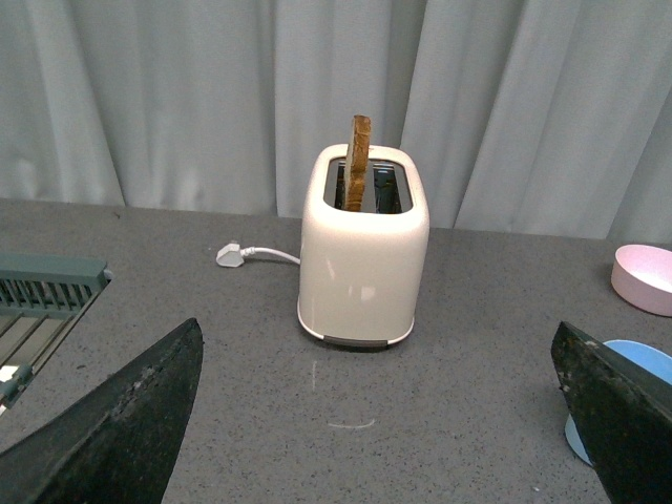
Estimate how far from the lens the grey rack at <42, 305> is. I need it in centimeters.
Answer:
Estimated at 59.0 cm.
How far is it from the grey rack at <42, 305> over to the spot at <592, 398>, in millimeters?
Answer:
It comes to 691 mm.
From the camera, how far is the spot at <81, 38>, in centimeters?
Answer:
Maybe 60.4 cm.
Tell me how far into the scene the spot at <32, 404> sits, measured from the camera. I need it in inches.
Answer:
The camera is 15.8 in from the spot at <32, 404>.
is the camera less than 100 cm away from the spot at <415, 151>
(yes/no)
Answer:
yes
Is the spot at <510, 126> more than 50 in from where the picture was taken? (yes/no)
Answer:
no
